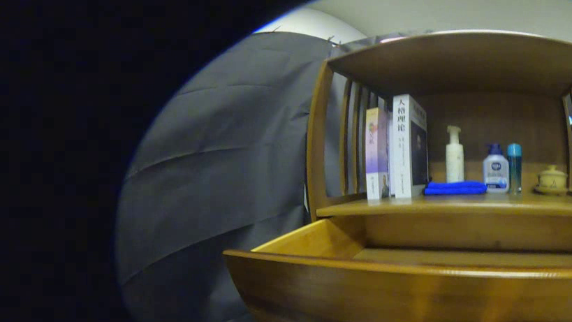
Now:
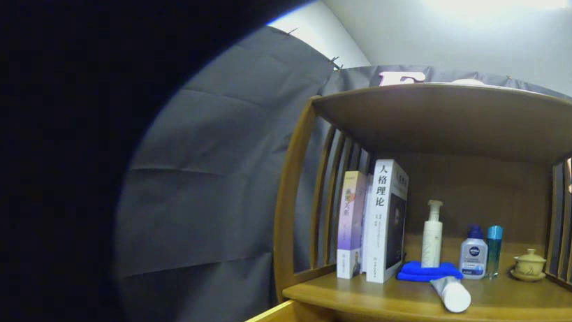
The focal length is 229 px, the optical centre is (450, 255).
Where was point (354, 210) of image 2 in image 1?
[378, 139]
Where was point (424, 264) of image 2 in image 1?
[449, 180]
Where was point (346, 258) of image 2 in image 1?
[374, 180]
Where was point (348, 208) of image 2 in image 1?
[372, 138]
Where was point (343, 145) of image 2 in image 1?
[361, 94]
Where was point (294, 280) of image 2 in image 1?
[327, 203]
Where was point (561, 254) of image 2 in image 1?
out of view
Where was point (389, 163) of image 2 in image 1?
[405, 97]
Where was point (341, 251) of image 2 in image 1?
[370, 175]
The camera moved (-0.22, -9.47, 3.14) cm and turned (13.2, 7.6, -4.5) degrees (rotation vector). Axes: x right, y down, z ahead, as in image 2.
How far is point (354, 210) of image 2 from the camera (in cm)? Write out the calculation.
Match in image 1: (378, 139)
Lens distortion: too large to triangulate
Depth by eye ≈ 41.2 cm
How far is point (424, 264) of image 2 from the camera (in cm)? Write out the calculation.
Match in image 1: (449, 180)
Lens distortion: too large to triangulate
Depth by eye ≈ 52.5 cm
